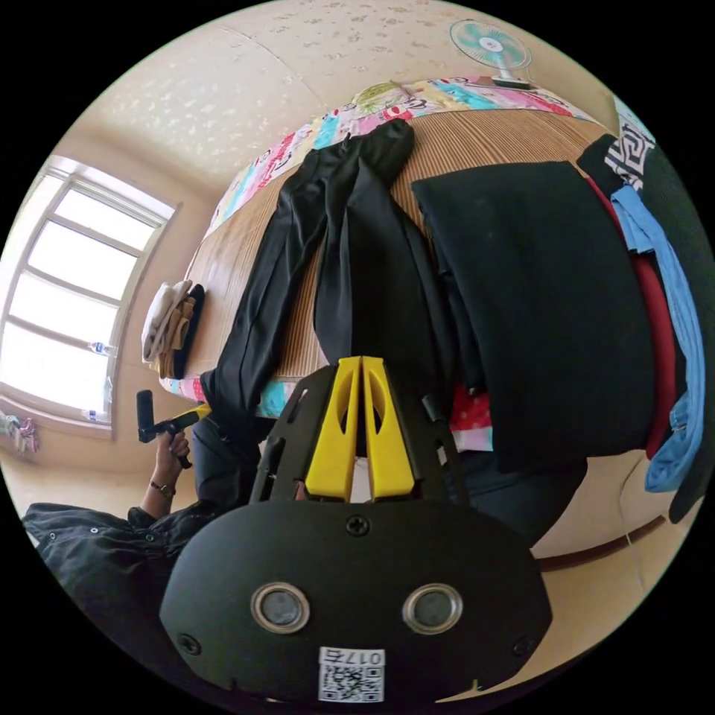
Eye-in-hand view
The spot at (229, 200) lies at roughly 1038 millimetres from the camera.
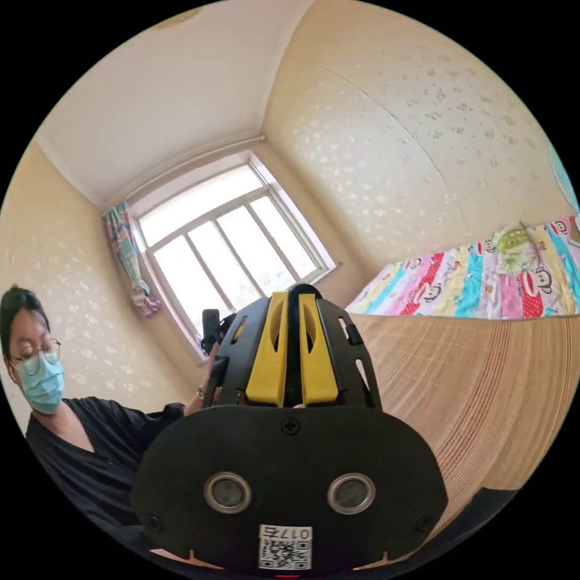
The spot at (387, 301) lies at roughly 1182 millimetres from the camera.
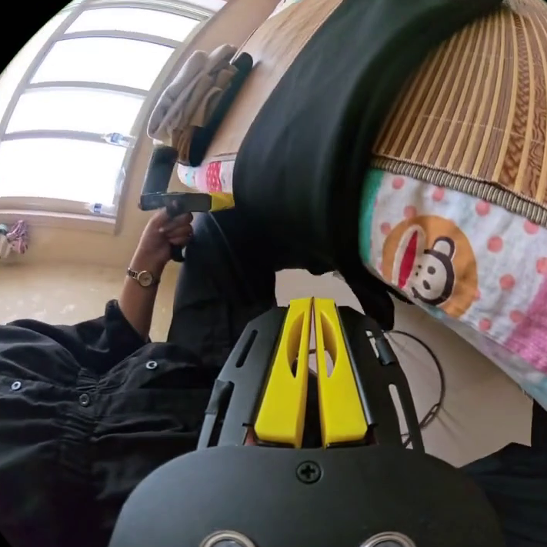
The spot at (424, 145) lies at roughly 116 millimetres from the camera.
